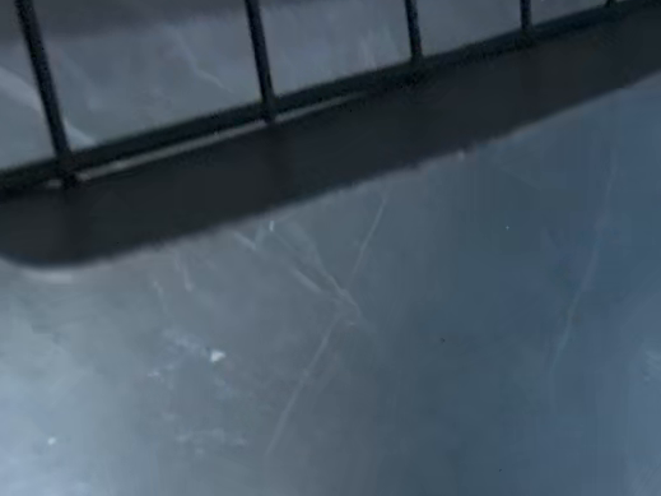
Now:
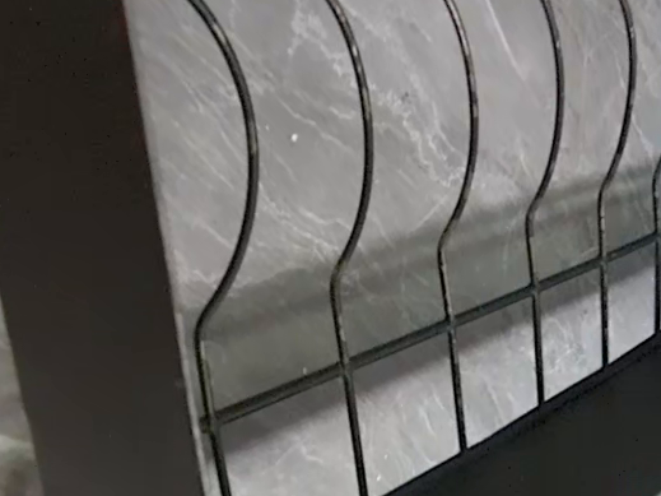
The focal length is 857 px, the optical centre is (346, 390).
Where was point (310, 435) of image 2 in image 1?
[198, 38]
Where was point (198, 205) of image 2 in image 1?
out of view
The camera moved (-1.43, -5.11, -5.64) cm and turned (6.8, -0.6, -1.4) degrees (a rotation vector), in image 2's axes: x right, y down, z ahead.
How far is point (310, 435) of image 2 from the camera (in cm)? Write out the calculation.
Same point in image 1: (198, 38)
Lens distortion: small, but non-square pixels can throw off triangulation
Depth ~ 21.1 cm
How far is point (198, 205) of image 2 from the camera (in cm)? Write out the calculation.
Same point in image 1: out of view, so can't triangulate
Depth ~ 18.0 cm
